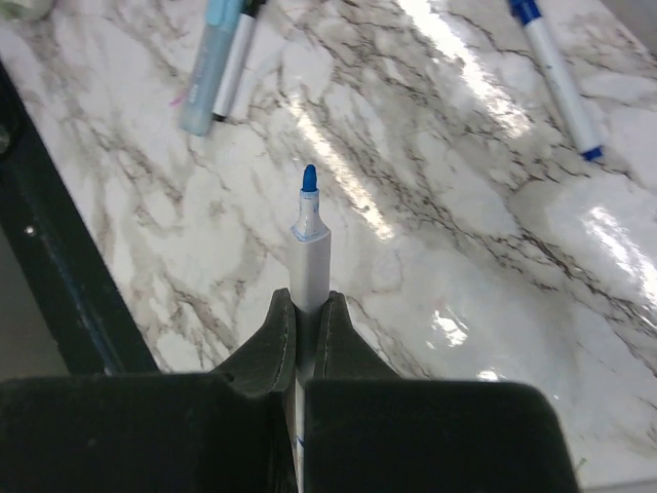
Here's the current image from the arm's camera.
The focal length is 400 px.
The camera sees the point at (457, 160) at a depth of 21.9 cm.
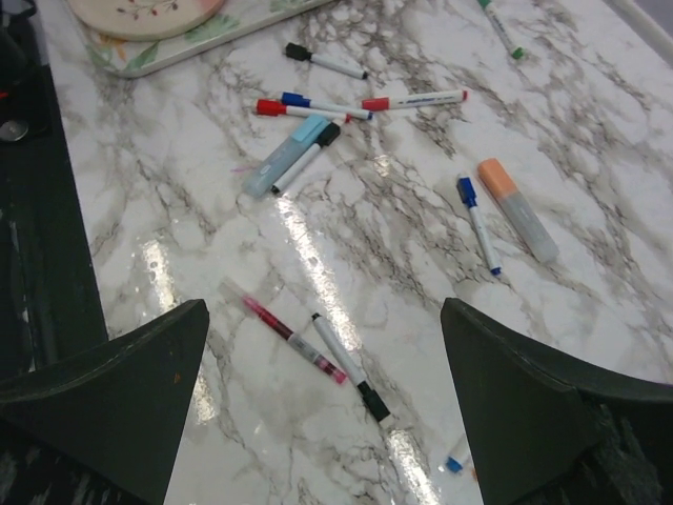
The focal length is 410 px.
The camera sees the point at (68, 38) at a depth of 51.0 cm.
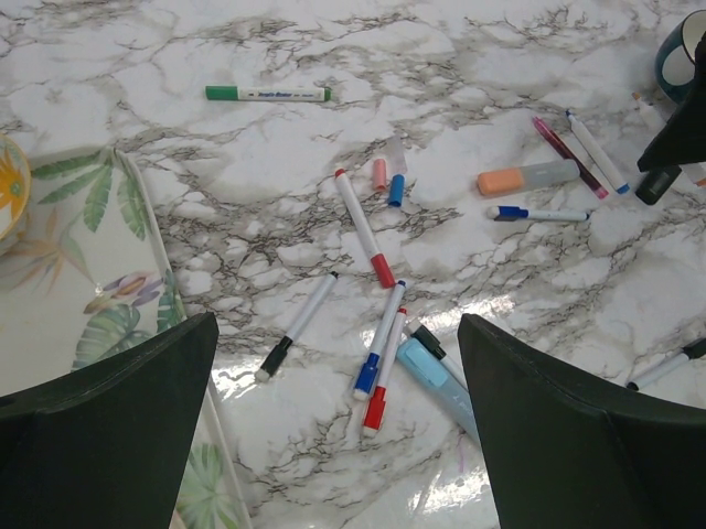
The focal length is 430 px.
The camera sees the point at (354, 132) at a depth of 44.1 cm.
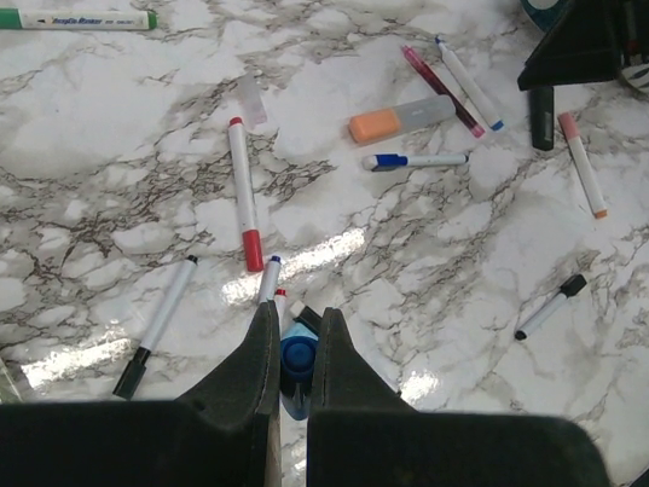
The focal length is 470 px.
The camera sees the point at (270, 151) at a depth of 38.8 cm.
